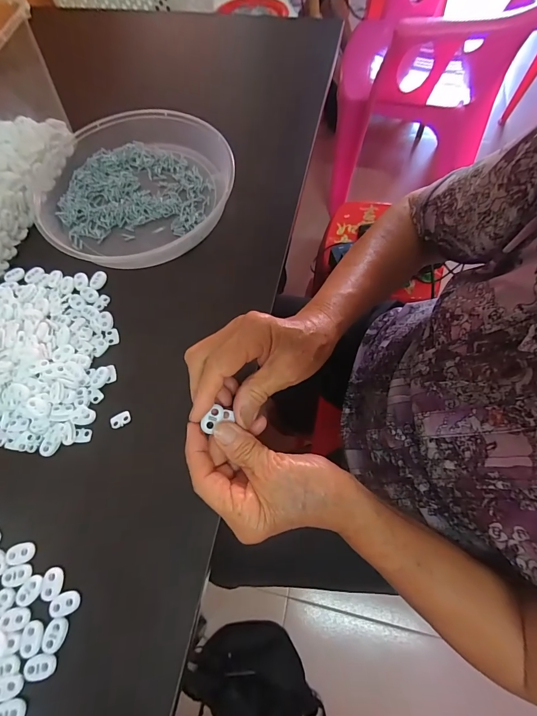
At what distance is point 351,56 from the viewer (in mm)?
1173

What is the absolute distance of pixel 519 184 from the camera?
0.796ft

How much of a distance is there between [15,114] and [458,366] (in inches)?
25.44

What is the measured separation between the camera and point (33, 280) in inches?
15.68

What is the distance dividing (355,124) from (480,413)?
1.113 m

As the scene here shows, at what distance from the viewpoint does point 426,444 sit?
0.300 metres

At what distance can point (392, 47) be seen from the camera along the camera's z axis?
83.4 centimetres

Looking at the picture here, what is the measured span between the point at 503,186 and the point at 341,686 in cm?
109.5

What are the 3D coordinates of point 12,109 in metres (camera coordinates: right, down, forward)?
(-0.352, -0.343, 0.478)

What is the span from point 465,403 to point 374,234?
0.183 m

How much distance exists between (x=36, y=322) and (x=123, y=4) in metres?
0.708

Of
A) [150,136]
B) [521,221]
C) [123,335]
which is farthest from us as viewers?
[150,136]

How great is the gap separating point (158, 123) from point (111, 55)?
1.245 feet

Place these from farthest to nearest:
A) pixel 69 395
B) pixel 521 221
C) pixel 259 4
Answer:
pixel 259 4
pixel 69 395
pixel 521 221

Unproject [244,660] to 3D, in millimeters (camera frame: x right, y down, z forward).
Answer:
(-57, 715, 821)

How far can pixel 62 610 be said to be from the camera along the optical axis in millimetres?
269

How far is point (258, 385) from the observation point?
263 millimetres

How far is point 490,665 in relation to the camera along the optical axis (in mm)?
255

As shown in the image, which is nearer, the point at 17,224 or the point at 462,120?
the point at 17,224

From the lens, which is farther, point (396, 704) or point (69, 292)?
point (396, 704)

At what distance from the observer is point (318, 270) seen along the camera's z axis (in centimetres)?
76.6

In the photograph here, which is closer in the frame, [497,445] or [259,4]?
[497,445]

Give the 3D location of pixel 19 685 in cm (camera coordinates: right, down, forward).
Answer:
(-18.2, 23.9, 25.4)
